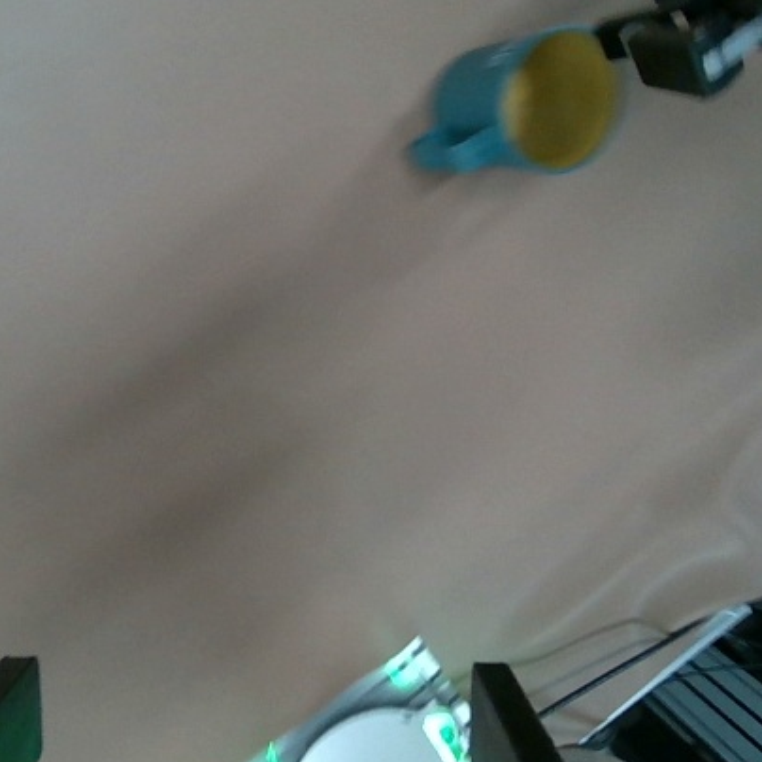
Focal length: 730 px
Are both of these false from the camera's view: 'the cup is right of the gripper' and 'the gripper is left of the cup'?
no

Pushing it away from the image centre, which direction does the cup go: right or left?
right

